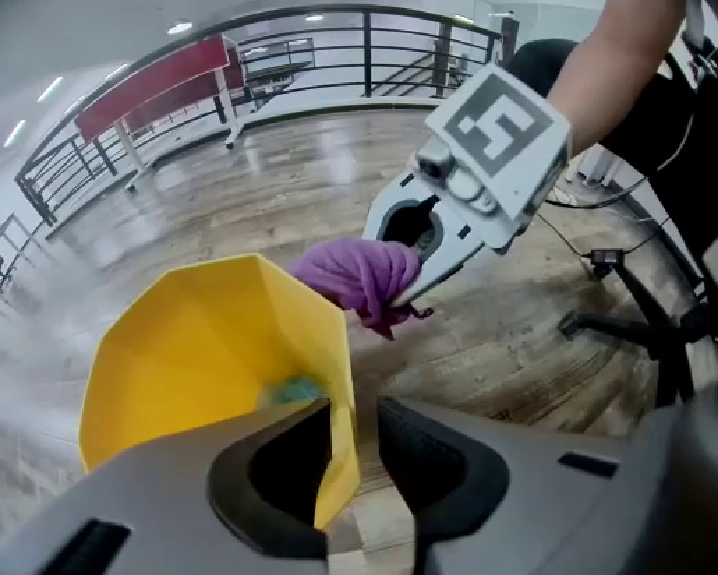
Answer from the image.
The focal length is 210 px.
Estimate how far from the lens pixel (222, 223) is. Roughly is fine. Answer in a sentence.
The distance from the camera to pixel (222, 223) is 0.66 metres.
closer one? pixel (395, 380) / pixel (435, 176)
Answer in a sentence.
Of pixel (395, 380) and pixel (435, 176), the lower depth value goes to pixel (435, 176).
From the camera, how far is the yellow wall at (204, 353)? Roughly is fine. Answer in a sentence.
Measured from the camera, the yellow wall at (204, 353) is 0.16 metres away.
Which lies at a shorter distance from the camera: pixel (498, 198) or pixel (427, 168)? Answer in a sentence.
From the camera's viewpoint, the closer of pixel (498, 198) and pixel (427, 168) is pixel (498, 198).
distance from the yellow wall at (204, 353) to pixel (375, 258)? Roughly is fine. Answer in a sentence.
Going straight from the yellow wall at (204, 353) to pixel (375, 258) covers 0.17 metres.
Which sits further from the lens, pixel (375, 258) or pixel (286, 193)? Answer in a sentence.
Of pixel (286, 193) and pixel (375, 258), the one sitting further away is pixel (286, 193).
